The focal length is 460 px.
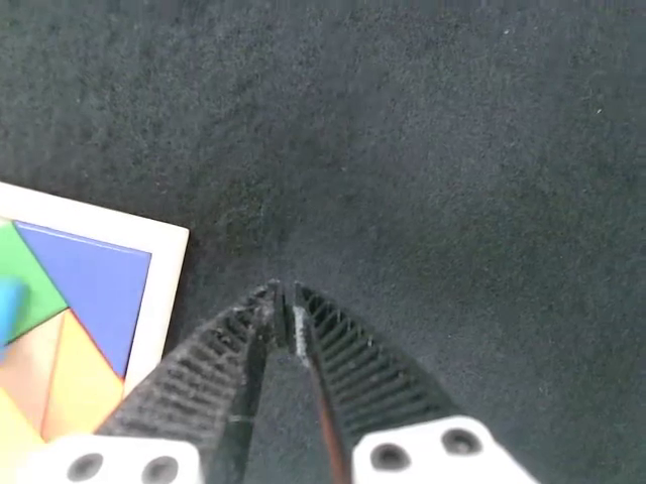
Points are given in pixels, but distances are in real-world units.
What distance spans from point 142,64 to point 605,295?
202 millimetres

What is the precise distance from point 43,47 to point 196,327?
0.372ft

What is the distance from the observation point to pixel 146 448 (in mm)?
75

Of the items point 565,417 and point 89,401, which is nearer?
point 89,401

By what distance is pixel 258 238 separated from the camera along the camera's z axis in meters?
0.17

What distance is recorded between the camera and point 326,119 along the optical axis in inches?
6.75

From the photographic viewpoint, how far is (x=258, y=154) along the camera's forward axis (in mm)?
171

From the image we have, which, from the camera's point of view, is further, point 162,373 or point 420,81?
point 420,81

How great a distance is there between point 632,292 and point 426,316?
0.289 feet

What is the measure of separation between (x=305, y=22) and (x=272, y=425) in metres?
0.15

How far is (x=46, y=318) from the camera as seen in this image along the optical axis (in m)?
0.17

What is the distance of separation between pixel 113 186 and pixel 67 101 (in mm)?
33

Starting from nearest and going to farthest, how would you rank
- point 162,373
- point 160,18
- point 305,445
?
1. point 162,373
2. point 160,18
3. point 305,445

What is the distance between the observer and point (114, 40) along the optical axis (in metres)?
0.16

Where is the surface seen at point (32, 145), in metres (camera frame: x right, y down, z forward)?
(-0.101, -0.032, 0.164)

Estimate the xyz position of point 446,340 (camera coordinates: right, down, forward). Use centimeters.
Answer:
(5.3, 4.3, 18.6)

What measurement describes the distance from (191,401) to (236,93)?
116mm

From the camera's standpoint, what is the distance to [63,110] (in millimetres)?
163

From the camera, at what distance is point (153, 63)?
164 mm

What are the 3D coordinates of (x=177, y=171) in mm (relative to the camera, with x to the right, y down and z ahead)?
(-52, -23, 169)

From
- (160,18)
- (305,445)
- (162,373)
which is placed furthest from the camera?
(305,445)

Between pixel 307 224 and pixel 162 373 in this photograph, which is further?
pixel 307 224

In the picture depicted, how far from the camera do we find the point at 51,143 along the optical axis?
0.16 meters
